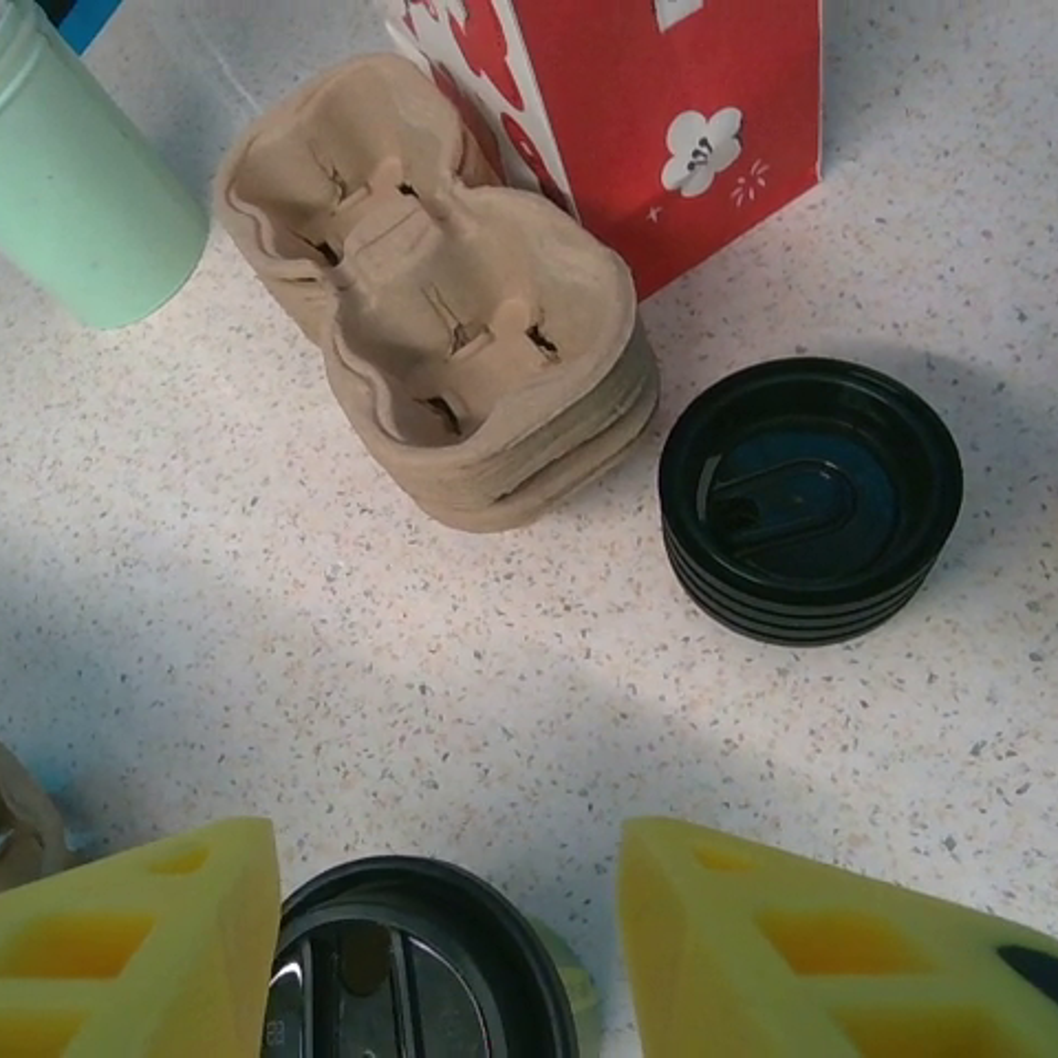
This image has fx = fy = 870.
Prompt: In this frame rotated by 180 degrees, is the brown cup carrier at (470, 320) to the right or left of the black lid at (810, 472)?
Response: Right

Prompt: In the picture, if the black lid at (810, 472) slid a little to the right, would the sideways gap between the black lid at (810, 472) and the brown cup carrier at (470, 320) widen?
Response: Yes

